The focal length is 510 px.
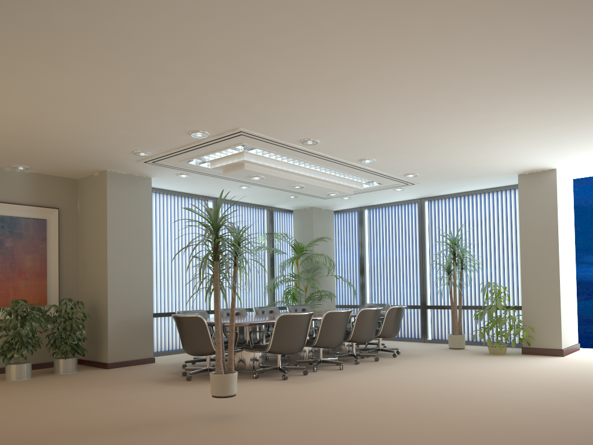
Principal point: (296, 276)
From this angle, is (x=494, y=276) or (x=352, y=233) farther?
(x=352, y=233)

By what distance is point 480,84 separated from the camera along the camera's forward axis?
4.81 metres

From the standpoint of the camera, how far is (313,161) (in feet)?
24.9

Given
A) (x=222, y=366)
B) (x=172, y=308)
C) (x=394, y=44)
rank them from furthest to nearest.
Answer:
(x=172, y=308), (x=222, y=366), (x=394, y=44)

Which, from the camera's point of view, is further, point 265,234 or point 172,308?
point 265,234

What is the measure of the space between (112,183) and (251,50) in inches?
181

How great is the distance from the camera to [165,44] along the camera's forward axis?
393 centimetres

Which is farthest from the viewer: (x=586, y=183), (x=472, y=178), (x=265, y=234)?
(x=586, y=183)

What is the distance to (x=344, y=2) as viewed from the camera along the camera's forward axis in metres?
3.39

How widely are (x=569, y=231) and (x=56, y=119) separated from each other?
26.5 ft

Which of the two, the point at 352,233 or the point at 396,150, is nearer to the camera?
the point at 396,150

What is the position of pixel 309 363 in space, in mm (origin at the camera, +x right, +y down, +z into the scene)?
(191, 1260, 7470)

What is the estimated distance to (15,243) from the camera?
764cm

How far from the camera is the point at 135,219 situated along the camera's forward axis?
26.8ft

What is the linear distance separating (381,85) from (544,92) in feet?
5.50

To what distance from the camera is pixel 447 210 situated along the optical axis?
34.5 feet

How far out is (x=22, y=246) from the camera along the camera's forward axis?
772 cm

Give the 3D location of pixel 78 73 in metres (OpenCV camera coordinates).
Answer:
(-1.88, -1.75, 4.41)

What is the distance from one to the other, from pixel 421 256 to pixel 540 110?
213 inches

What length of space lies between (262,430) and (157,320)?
18.5 feet

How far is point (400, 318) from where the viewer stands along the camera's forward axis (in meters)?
8.59

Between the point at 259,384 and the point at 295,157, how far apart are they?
3.24 metres

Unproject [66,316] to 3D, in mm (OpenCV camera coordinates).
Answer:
(-3362, 574, 7478)
